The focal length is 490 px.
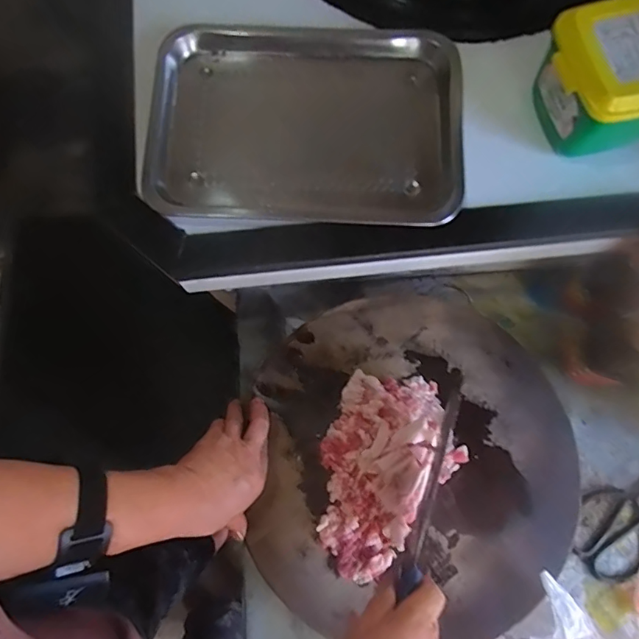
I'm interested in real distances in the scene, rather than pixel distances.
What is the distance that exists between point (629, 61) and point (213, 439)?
506mm

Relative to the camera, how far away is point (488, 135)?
53.0 centimetres

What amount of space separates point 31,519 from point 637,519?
0.625 m

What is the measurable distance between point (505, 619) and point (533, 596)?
3.7 cm

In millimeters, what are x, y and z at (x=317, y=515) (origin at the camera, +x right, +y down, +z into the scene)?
(-2, 208, 515)

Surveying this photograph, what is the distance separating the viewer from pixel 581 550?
22.24 inches

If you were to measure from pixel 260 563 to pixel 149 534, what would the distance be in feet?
0.547

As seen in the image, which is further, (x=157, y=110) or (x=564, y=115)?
(x=157, y=110)

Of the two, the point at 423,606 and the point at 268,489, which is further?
the point at 268,489

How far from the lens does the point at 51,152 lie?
4.511 ft

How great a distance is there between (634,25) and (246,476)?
535 millimetres

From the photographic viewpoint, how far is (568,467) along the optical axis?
53.0 cm

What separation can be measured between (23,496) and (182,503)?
121 mm

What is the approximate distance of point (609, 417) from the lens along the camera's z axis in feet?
2.002

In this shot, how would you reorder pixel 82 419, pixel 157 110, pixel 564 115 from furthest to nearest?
pixel 82 419
pixel 157 110
pixel 564 115

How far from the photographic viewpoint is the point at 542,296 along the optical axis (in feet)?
2.124

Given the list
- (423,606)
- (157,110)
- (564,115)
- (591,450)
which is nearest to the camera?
(423,606)

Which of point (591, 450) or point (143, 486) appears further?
point (591, 450)

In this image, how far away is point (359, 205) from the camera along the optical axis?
501 millimetres

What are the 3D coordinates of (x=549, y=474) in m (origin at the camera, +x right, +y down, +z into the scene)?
(0.250, 0.169, 0.532)

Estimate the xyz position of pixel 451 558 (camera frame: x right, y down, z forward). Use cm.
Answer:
(13.8, 25.1, 51.0)

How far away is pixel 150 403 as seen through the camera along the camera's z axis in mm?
1367

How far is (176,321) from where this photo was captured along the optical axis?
1.328m
